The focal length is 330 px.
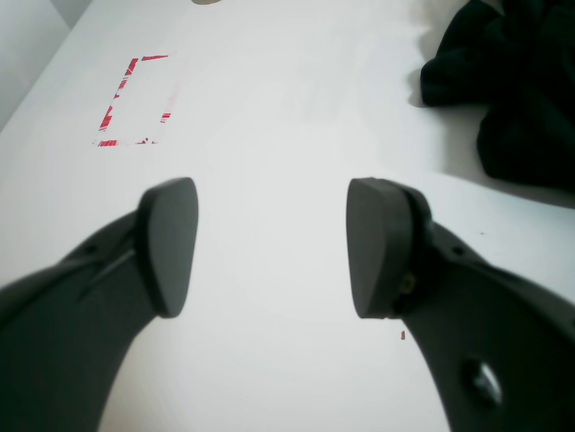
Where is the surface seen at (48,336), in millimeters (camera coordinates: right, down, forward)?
(-44, 22, 59)

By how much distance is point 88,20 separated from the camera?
54.1 centimetres

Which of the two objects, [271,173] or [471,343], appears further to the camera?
[271,173]

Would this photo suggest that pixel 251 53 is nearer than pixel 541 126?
No

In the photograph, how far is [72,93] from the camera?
42.0 centimetres

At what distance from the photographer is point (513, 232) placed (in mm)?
216

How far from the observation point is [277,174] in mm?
279

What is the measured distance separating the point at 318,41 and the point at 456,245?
0.349 m

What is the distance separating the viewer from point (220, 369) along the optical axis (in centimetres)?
20.4

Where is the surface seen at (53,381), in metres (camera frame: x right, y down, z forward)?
(-0.044, 0.031, 0.059)

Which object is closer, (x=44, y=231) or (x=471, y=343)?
(x=471, y=343)

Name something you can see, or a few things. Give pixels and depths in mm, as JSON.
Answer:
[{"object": "t-shirt", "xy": [550, 90], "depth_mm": 213}]

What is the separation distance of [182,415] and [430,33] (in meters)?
0.398

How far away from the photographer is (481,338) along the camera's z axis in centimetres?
6.6

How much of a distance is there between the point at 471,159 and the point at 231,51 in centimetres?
29.6

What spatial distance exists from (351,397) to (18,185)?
1.267 feet

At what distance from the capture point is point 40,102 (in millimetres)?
424

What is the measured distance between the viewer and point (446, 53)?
0.286m
